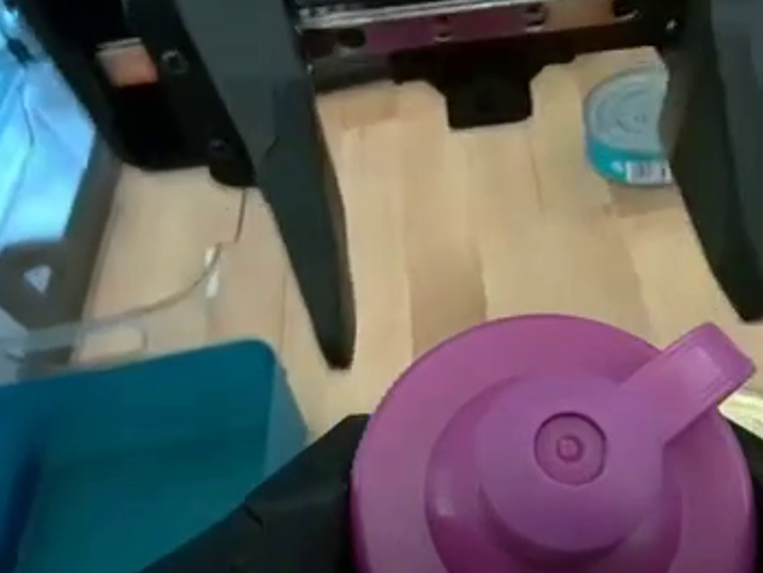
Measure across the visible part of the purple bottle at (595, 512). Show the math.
Actual size ≈ 4.4 cm
Edge pixels: (353, 512), (750, 512)
Size in the image = 750 - 353 = 397 px
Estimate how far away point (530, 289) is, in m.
0.451
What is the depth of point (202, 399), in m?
0.410
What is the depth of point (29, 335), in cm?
50.7
